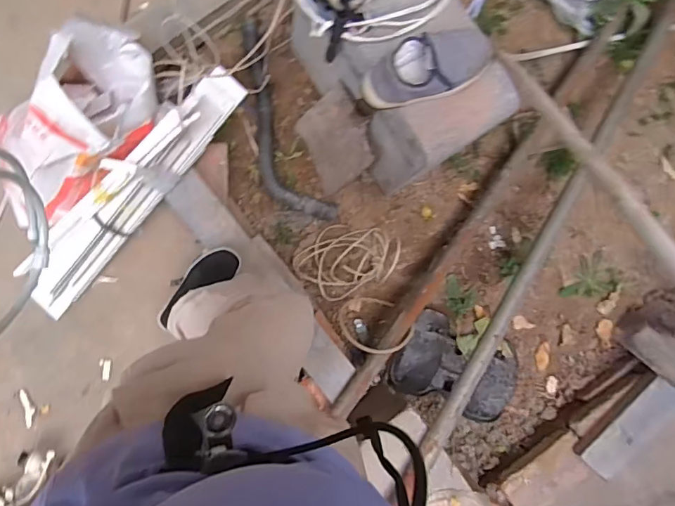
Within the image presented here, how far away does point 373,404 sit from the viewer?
1.093 meters

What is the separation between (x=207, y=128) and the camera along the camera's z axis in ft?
3.380

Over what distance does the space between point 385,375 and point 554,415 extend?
47.9 cm

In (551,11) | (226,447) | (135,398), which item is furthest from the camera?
(551,11)

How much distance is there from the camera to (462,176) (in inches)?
50.10

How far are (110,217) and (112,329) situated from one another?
296 millimetres

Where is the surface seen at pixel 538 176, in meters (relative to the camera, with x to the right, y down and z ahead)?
(0.509, -0.197, 1.286)

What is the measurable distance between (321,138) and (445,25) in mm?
426

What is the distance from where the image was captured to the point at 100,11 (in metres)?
1.110

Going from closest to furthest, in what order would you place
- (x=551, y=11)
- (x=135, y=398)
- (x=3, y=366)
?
(x=135, y=398)
(x=3, y=366)
(x=551, y=11)

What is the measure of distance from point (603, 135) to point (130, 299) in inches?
45.73

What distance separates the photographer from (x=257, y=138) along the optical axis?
1215mm

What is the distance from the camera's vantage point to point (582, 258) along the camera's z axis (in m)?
1.329

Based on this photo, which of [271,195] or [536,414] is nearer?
[271,195]

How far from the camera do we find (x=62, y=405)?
1.100 meters

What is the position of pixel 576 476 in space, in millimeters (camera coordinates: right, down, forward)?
(590, 557, 1264)

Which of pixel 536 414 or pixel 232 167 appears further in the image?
pixel 536 414

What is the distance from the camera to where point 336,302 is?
124.3cm

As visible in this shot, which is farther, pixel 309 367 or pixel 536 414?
pixel 536 414

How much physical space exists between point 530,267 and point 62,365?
1.114 m

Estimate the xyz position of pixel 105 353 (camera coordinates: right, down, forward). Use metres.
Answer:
(-0.572, 0.246, 1.135)

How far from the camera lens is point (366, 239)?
120.8 cm

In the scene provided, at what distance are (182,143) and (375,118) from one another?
16.21 inches
